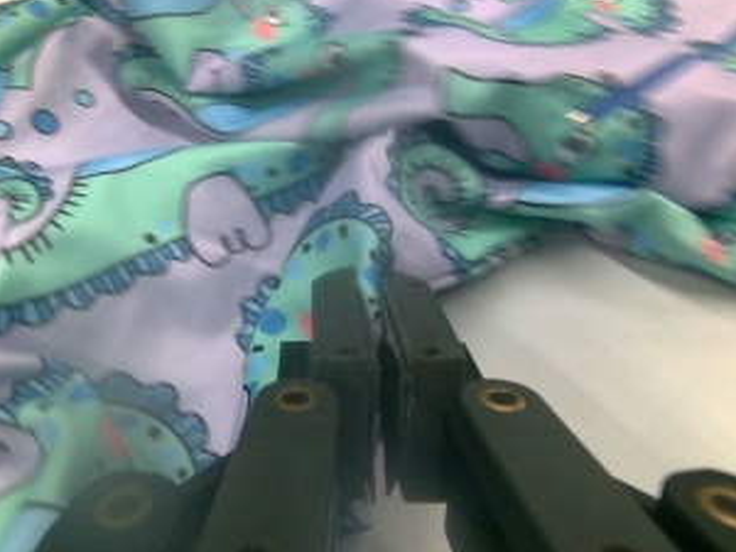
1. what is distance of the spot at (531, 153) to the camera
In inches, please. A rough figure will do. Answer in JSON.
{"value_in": 5}
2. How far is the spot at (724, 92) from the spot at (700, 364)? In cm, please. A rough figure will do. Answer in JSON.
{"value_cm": 7}
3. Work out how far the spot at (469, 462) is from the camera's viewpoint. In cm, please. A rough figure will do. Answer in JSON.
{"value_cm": 7}
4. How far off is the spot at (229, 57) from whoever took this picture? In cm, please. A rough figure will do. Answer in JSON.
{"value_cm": 15}
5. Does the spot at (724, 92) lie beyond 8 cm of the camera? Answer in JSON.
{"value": true}
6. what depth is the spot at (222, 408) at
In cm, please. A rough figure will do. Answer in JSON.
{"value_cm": 10}
